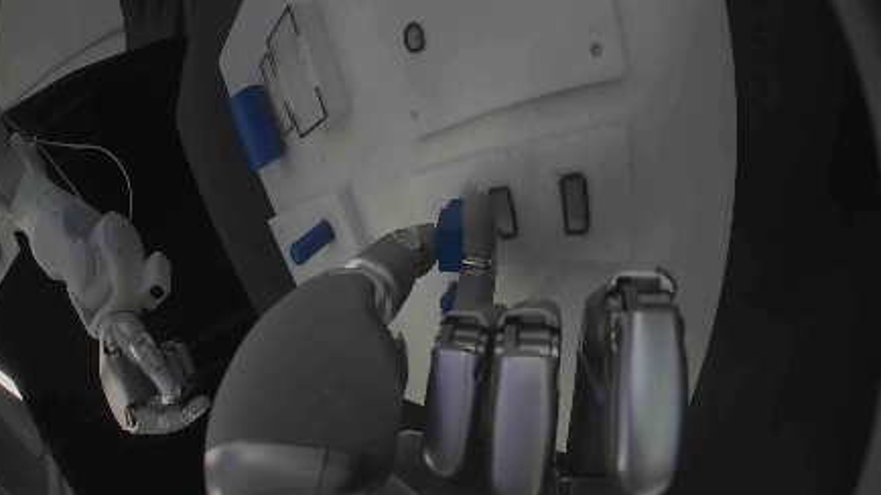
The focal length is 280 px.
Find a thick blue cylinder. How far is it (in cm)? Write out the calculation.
Position in the image: (262, 143)
Edges: (241, 90), (270, 161)
Apparent size = √((270 − 241)² + (161 − 90)²) = 77 px
True size ≈ 6.0 cm
Distance = focal length × true size ÷ apparent size = 280 × 6.0 ÷ 77 = 21.8 cm
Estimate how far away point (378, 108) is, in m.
0.160
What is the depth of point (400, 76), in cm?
13.3
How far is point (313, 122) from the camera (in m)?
0.170
